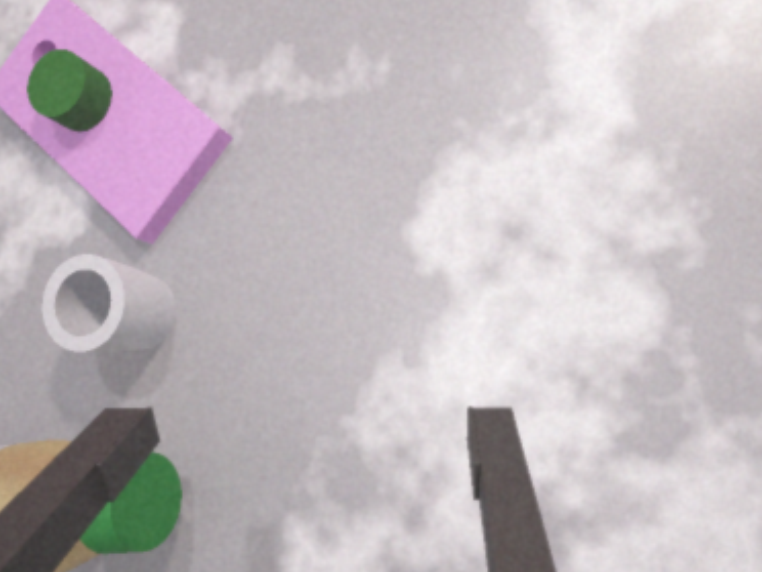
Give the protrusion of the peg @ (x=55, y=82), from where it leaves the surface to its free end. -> 1.2 centimetres
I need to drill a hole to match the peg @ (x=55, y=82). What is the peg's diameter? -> 2.5 centimetres
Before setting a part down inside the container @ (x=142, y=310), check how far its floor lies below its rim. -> 2.4 centimetres
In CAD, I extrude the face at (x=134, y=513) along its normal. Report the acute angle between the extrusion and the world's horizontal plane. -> 0 degrees
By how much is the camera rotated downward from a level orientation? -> 69 degrees
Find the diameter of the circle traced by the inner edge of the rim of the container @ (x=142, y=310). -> 2.2 centimetres
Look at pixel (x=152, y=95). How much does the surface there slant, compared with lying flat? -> 0 degrees
